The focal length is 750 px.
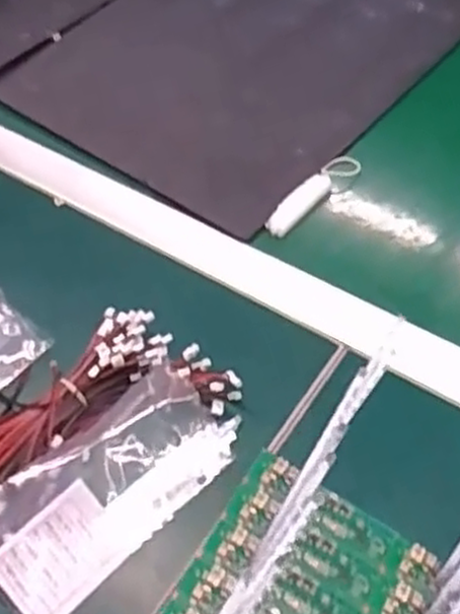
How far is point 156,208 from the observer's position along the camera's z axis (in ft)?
2.033

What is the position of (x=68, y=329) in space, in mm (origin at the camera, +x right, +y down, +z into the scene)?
(-111, 12, 545)

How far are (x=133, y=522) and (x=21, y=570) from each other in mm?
62

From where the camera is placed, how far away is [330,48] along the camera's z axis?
72.0cm

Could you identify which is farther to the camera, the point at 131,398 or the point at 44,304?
the point at 44,304

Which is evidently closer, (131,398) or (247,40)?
(131,398)

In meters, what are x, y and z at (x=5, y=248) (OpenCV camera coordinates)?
(-0.175, -0.050, 0.611)

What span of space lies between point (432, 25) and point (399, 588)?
57.1 centimetres

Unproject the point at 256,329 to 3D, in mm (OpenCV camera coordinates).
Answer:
(20, 14, 533)

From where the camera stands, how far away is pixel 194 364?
1.672 ft

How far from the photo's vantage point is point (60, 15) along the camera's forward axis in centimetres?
79.4

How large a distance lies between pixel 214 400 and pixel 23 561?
0.451 ft

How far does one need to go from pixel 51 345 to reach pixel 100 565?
15.1 cm

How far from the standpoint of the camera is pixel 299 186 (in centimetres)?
61.2

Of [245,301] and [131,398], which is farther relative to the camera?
[245,301]

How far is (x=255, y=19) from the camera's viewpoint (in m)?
0.747

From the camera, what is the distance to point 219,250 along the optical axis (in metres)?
0.581

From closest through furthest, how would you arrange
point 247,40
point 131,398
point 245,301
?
1. point 131,398
2. point 245,301
3. point 247,40

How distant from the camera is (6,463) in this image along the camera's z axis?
0.475 meters

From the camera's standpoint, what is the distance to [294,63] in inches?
27.69

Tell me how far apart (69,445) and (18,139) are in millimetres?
324

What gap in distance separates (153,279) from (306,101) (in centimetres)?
23.2

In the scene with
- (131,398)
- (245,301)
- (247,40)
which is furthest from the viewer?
(247,40)
